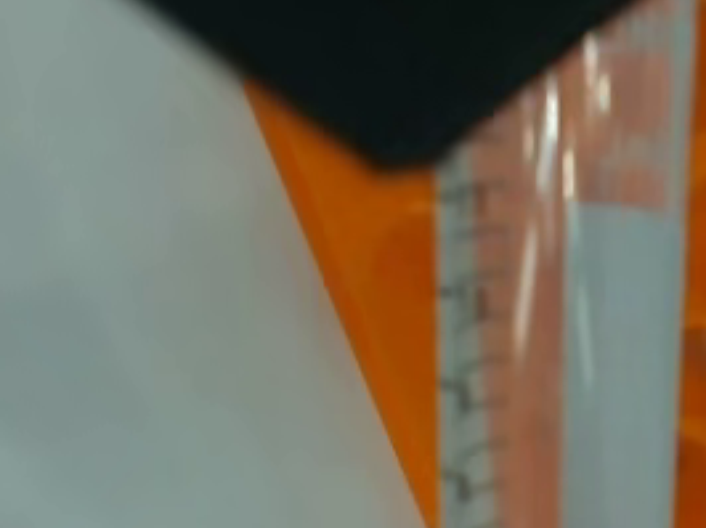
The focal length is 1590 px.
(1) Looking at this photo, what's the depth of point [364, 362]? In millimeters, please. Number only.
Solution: 298
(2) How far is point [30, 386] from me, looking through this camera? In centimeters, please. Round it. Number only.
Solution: 32
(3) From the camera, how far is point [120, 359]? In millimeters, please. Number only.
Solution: 321
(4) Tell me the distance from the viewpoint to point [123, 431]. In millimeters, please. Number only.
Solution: 315
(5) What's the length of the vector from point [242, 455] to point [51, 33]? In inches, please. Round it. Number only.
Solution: 4
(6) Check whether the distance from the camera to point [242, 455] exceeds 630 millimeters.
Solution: No
